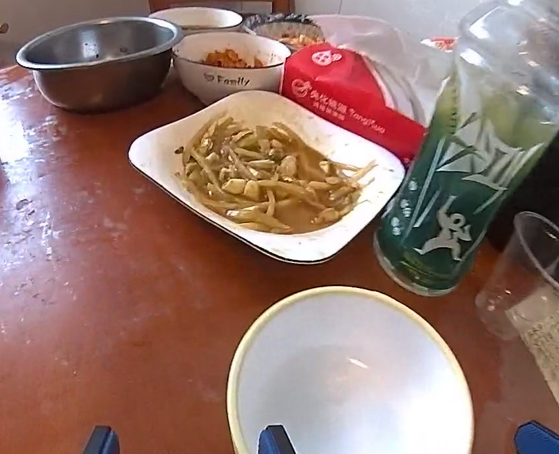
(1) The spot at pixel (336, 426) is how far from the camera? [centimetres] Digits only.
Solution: 18.3
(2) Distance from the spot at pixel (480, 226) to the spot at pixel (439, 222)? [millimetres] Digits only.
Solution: 26
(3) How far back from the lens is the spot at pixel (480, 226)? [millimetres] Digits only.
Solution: 217
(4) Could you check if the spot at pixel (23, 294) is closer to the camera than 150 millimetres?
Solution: nope
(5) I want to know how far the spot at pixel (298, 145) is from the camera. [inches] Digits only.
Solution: 13.2
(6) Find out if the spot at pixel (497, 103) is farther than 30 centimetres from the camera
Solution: nope
